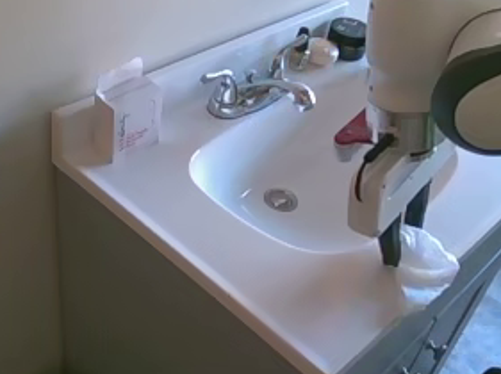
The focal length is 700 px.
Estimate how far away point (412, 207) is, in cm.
84.3
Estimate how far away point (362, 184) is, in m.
0.701
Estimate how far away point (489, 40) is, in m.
0.590
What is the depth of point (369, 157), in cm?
69.8
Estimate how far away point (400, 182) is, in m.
0.743
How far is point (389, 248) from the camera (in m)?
0.813
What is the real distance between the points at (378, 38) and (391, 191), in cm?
16.1
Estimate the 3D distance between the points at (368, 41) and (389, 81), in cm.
4.3
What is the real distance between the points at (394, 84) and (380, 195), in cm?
11.0
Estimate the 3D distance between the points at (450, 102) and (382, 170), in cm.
13.4
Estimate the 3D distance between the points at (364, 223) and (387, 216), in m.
0.031
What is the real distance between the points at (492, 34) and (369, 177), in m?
0.179
